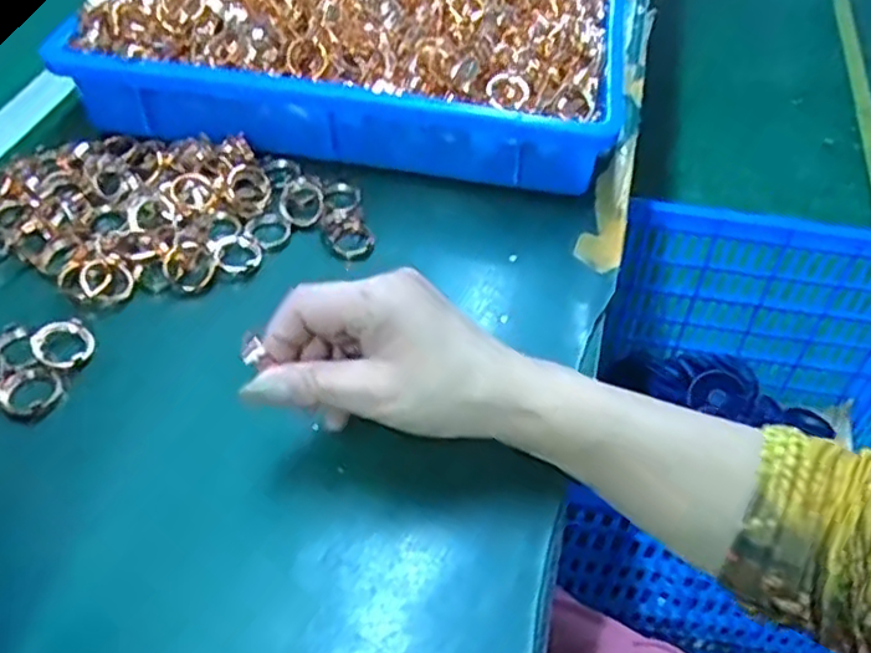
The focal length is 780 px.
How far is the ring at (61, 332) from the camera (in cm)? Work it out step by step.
Endpoints: (29, 345), (96, 345)
Actual span ≈ 3.5 cm
Apparent span = 96 − 29 = 67 px
Depth = focal length × actual span / apparent span = 780 × 3.5 / 67 = 40.7 cm
